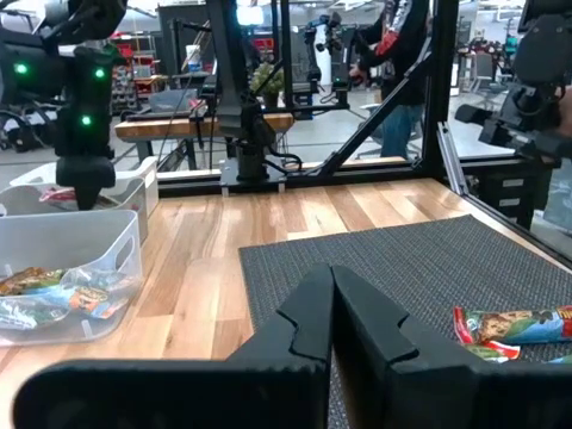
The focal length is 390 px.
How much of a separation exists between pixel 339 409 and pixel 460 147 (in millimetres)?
726

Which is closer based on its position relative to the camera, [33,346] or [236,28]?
[33,346]

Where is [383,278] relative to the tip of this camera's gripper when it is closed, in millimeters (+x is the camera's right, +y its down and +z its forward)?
(97, 53, 329)

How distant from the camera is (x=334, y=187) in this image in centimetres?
77.1

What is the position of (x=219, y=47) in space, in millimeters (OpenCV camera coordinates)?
(-109, -279, 647)

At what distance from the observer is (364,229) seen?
1.883 feet

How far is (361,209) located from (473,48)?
4.463m

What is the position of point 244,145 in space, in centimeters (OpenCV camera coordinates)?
(-7.7, -13.0, 73.7)

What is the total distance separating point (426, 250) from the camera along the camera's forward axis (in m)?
0.493

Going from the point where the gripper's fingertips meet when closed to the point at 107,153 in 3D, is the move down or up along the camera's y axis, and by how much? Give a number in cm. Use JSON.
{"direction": "up", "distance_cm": 9.8}

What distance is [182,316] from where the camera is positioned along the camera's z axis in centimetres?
40.2

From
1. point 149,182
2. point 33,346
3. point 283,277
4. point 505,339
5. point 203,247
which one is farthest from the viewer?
point 149,182

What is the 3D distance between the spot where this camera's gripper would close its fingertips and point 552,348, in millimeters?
302

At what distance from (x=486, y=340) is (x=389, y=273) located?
0.480 feet

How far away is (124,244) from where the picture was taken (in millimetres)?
413

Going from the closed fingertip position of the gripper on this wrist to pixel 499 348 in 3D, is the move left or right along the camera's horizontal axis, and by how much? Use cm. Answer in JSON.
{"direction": "right", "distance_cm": 15.8}

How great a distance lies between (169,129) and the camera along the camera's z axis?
6.022 feet

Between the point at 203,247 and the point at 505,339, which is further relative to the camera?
the point at 203,247

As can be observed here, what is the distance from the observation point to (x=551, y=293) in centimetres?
38.3

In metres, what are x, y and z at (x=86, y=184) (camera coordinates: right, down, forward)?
(-0.235, -0.036, 0.464)

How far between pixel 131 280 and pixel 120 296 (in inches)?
1.13

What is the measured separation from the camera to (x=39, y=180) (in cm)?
64.2

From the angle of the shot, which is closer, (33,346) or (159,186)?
(33,346)

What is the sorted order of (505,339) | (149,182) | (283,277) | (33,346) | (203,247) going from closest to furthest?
(505,339) → (33,346) → (283,277) → (203,247) → (149,182)

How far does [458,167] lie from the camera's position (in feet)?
2.332

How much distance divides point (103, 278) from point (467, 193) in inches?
23.16

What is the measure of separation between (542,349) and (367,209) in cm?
36.8
